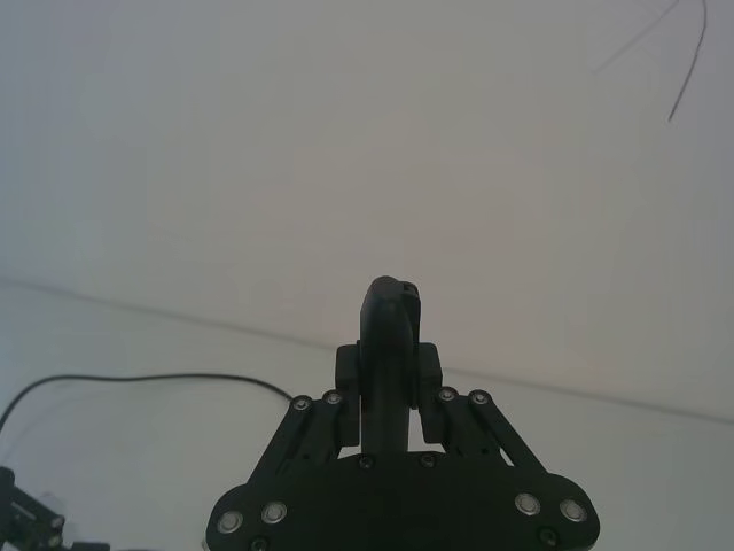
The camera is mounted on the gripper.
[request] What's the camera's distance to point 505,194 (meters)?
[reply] around 0.480 meters
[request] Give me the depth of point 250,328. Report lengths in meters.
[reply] around 0.640 meters
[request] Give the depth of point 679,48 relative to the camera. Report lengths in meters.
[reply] around 0.397 meters
